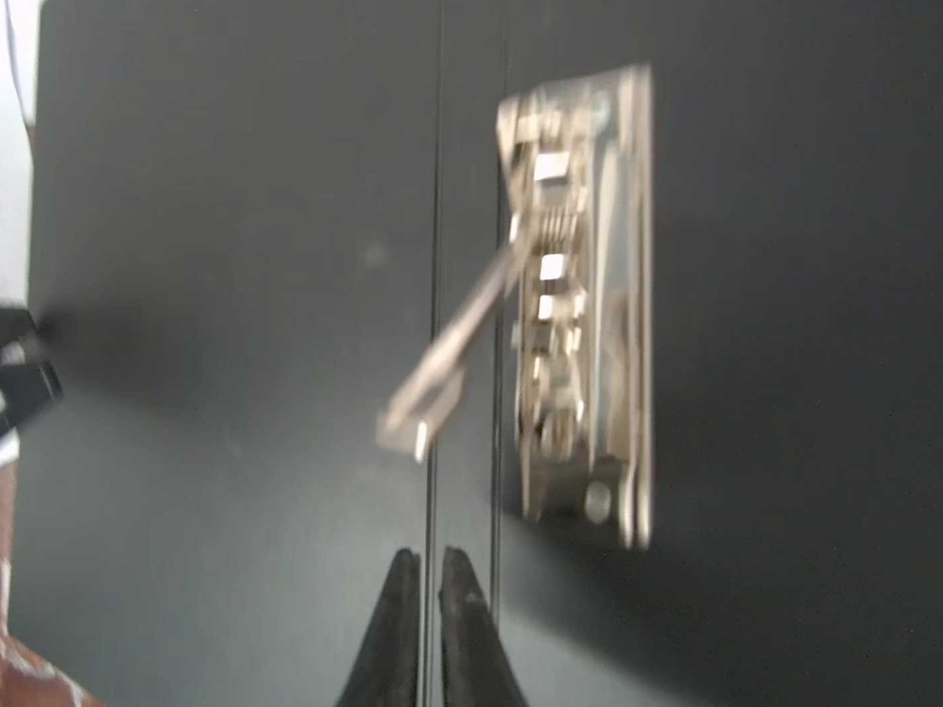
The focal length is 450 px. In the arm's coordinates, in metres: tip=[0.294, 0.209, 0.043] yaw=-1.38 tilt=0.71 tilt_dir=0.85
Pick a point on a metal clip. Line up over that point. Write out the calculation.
Metal clip: pixel (577, 262)
Where the gripper would land: (473, 520)
Offset right in the picture ≈ 0.029 m
Offset up in the picture ≈ 0.062 m
Picture right, in the arm's axes = (cos(yaw), sin(yaw)) = (cos(-1.38), sin(-1.38)) = (0.190, -0.982)
Picture up, in the arm's axes = (-sin(yaw), cos(yaw)) = (0.982, 0.190)
Move = offset right × picture right + offset up × picture up = 0.029 × (0.190, -0.982) + 0.062 × (0.982, 0.190) = (0.066, -0.017) m
Goal = tip + move = (0.294, 0.209) + (0.066, -0.017) = (0.360, 0.192) m
Distance to move = √(0.066² + (-0.017)²) = 0.068 m
Lined up before the move (within 0.02 m)? 0.068 ≥ 0.02, so no
